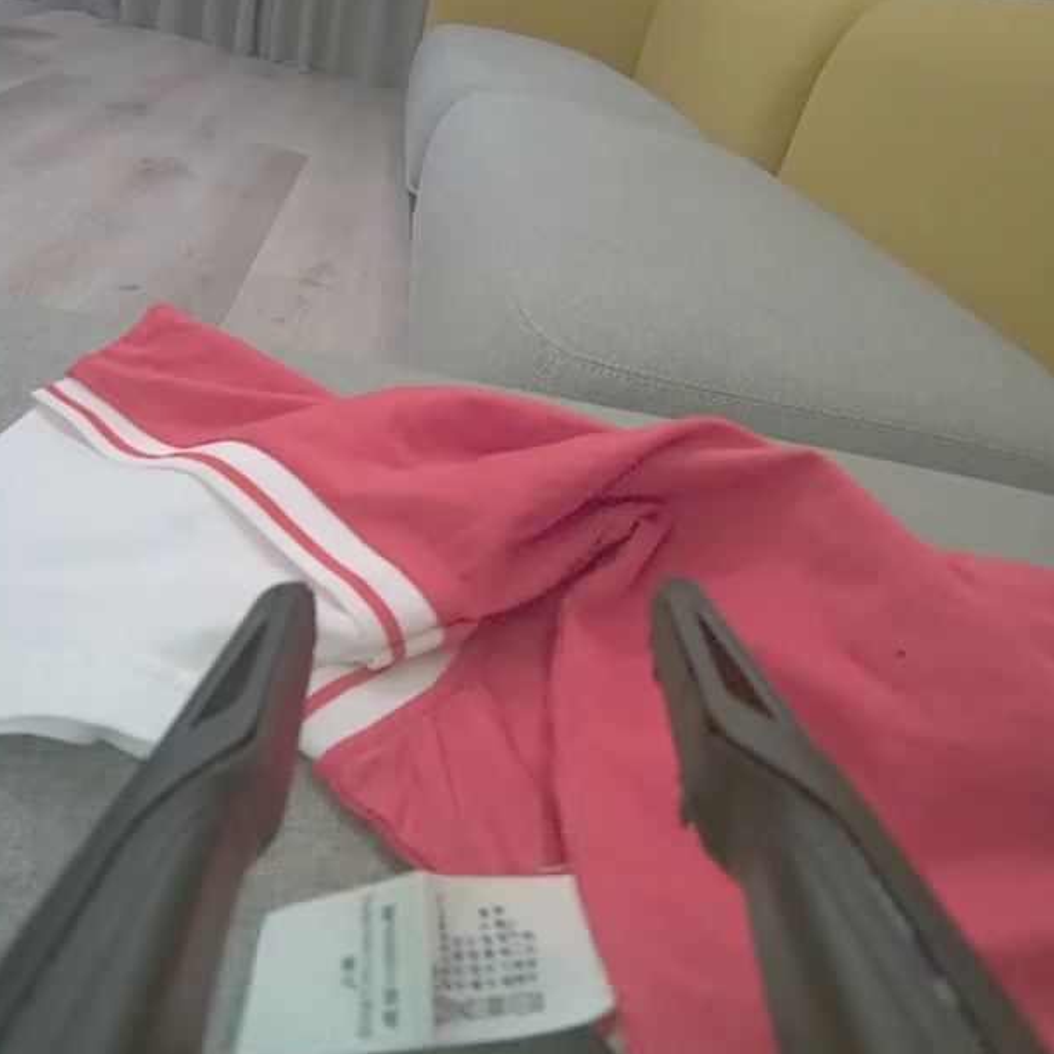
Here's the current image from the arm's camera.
Operator: Could a parallel gripper set to 1 centimeter close around the label at column 416, row 961?
a) Yes b) No
Robot: b)
Operator: which is nearer, the grey seat cushion at column 702, row 294 or the label at column 416, row 961
a) the grey seat cushion b) the label
Robot: b)
Operator: What is the maximum extent of the label at column 416, row 961?
a) 21.0 centimeters b) 3.3 centimeters c) 6.1 centimeters d) 11.3 centimeters
Robot: c)
Operator: From this vantage point, how far off is the garment at column 925, row 709?
a) 18.6 centimeters b) 28.0 centimeters c) 42.3 centimeters d) 63.7 centimeters
Robot: a)
